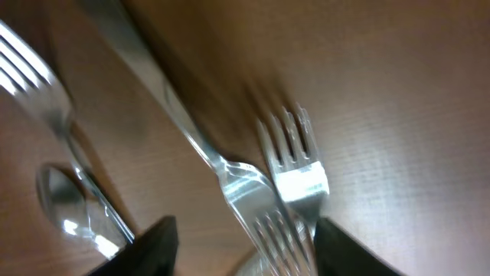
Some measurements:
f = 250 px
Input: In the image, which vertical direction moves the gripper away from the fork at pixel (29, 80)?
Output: down
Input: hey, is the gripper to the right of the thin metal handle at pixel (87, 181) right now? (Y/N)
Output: Y
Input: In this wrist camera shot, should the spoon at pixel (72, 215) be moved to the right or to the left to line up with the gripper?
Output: right
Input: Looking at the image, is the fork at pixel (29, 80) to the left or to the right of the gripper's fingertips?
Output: left
